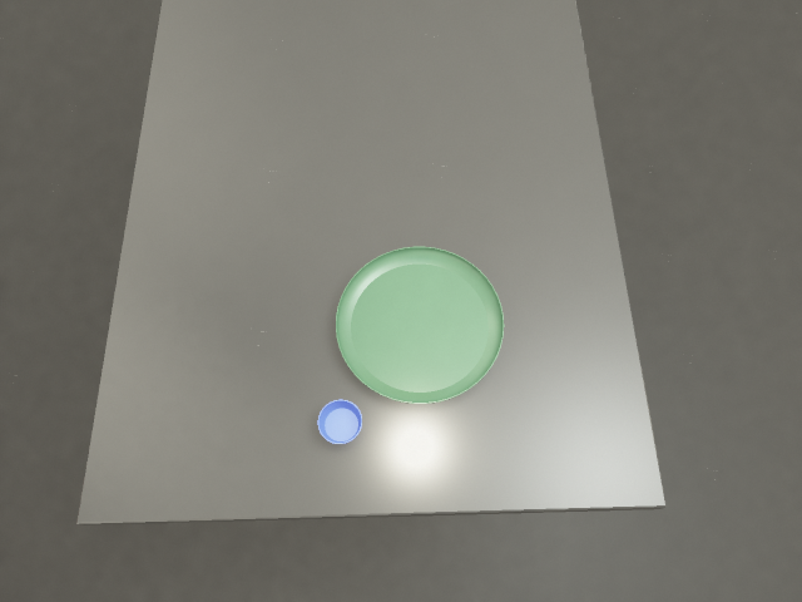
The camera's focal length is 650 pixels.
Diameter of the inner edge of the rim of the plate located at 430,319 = 229 mm
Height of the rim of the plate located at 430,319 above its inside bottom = 17 mm
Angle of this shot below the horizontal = 67°
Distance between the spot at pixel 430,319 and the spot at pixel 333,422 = 194 mm
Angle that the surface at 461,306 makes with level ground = 0°
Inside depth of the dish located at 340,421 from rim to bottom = 19 mm
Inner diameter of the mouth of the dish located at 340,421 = 55 mm
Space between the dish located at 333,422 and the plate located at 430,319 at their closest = 30 mm
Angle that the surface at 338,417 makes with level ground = 1°
